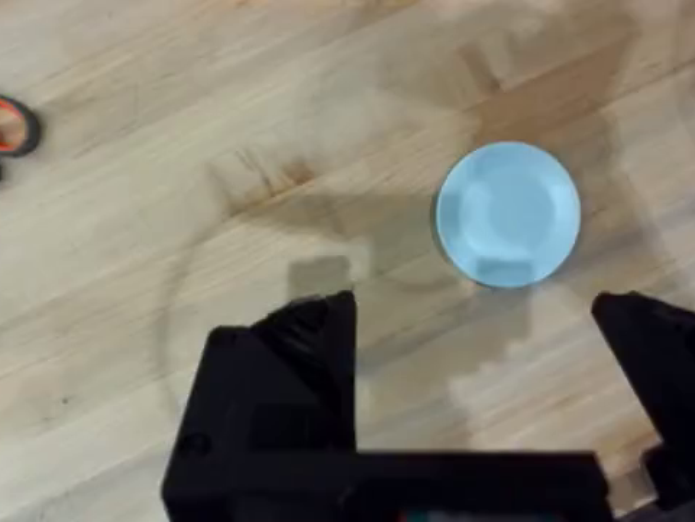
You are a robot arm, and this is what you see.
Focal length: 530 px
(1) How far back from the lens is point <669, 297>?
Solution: About 42.9 cm.
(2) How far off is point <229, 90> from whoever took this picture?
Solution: About 41.3 cm.
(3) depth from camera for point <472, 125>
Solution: About 42.1 cm.
